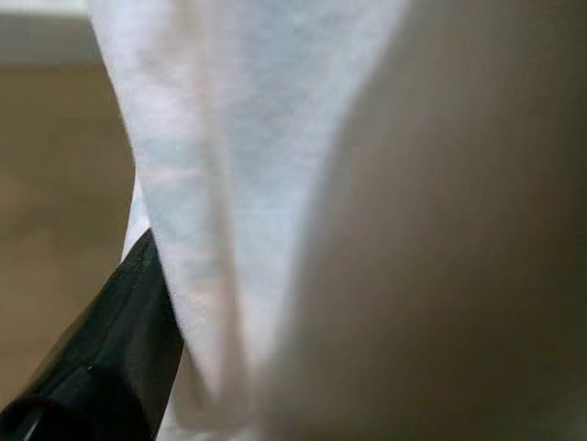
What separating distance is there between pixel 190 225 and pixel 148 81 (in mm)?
27

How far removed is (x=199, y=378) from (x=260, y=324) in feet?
0.052

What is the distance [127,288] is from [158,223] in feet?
0.043

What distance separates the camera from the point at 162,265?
69mm

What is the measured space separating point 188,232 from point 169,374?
0.026 metres

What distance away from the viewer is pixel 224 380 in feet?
0.242

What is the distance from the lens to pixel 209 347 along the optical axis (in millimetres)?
73

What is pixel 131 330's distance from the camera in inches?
2.44

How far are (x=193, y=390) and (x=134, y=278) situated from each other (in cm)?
2.6

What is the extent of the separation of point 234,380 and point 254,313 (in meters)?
0.014

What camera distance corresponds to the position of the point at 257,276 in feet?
0.237

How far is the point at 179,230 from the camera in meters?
0.068

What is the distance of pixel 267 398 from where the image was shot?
3.03 inches

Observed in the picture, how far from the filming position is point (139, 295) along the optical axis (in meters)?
0.067

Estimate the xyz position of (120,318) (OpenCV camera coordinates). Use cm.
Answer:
(-2.9, 1.7, 6.3)

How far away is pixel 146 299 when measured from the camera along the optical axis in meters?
0.067

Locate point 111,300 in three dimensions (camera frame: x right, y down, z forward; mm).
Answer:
(-33, 15, 66)

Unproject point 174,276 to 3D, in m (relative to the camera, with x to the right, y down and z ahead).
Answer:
(-0.022, 0.011, 0.070)
